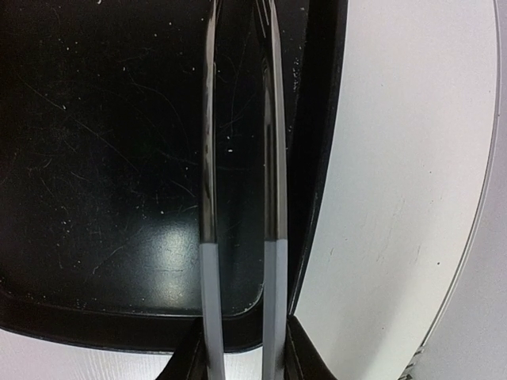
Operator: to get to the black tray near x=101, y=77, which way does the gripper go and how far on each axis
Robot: left by 8.0cm / up by 8.8cm / forward by 8.3cm
